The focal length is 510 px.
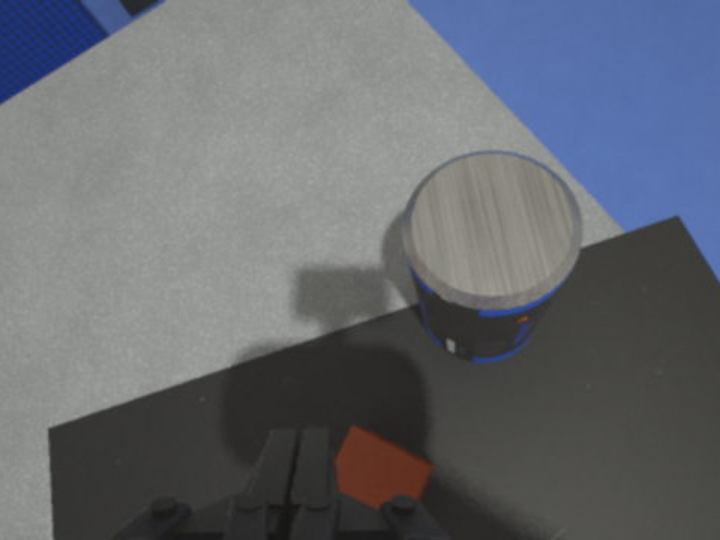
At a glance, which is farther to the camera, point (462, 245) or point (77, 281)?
point (77, 281)

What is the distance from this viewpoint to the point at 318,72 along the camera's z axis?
38.5cm

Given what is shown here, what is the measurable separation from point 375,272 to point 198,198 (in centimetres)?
14.5

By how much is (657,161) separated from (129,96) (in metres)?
1.118

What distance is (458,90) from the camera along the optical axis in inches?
14.03

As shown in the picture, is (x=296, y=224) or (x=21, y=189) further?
(x=21, y=189)

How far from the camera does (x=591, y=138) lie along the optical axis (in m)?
1.183

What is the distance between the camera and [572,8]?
4.312ft

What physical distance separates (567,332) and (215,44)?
0.348 m

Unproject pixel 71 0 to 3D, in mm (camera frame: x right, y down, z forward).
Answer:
(-719, -670, 1241)

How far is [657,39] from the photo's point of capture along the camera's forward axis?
1238mm

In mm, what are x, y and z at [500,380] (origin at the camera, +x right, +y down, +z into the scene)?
(79, 62, 286)

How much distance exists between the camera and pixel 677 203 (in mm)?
1097

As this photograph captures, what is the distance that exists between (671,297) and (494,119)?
154 millimetres

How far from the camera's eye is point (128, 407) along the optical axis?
1.055 ft

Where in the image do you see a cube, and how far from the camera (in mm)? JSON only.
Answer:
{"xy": [378, 468], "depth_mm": 243}

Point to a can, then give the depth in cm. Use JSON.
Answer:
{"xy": [489, 249], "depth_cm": 18.6}

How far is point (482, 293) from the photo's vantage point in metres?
0.181
